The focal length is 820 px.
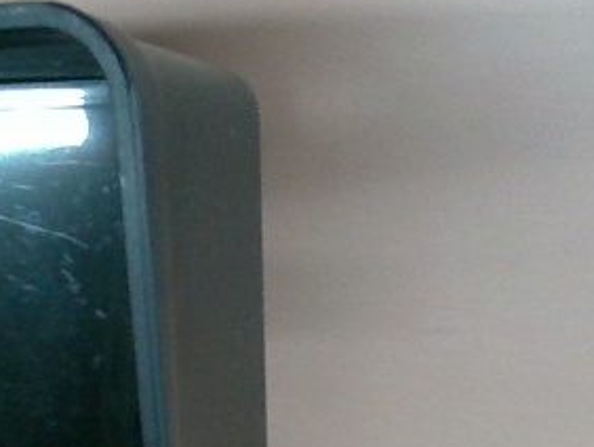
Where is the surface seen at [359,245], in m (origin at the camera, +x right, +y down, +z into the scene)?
(0.024, 0.009, 0.321)

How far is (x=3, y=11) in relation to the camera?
4.75 inches

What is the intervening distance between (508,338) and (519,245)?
3.9 cm

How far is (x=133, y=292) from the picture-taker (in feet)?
0.431

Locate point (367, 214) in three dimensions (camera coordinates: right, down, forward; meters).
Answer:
(0.026, -0.003, 0.317)

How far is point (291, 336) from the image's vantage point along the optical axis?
0.334 metres

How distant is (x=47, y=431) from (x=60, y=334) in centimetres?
3.3

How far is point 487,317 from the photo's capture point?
0.324m

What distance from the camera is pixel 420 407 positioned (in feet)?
1.113

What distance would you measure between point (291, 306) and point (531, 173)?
10.5cm

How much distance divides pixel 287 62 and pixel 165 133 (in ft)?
0.575

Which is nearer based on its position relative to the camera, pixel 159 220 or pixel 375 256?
pixel 159 220

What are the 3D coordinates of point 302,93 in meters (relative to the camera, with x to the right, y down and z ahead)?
(0.001, -0.047, 0.305)

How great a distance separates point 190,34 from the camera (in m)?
0.303

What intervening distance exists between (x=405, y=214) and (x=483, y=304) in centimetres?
4.8

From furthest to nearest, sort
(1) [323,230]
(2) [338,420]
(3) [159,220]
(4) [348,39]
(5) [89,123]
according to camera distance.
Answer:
(2) [338,420]
(1) [323,230]
(4) [348,39]
(5) [89,123]
(3) [159,220]

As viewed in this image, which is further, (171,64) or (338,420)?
(338,420)

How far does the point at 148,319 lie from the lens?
5.12 inches

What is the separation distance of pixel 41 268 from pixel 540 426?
0.713 feet

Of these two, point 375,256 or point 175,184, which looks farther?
point 375,256

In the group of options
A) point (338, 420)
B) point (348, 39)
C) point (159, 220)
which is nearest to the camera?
point (159, 220)

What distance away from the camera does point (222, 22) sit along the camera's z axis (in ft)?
0.985

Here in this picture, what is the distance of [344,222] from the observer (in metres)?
0.319
